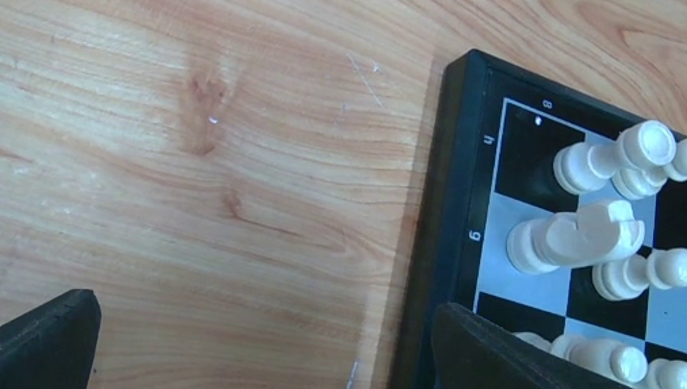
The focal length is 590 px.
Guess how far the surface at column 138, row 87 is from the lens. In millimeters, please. Its depth is about 168 millimeters.
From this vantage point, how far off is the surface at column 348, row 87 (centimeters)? The surface at column 348, row 87 sits about 19.6 centimeters away.
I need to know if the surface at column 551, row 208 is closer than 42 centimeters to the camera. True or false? True.
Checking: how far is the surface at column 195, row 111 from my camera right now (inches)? Looks like 6.8 inches.
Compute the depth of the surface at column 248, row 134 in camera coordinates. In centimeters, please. Maybe 17.8 centimeters.
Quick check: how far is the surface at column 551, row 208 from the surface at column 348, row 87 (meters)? I get 0.075 meters.
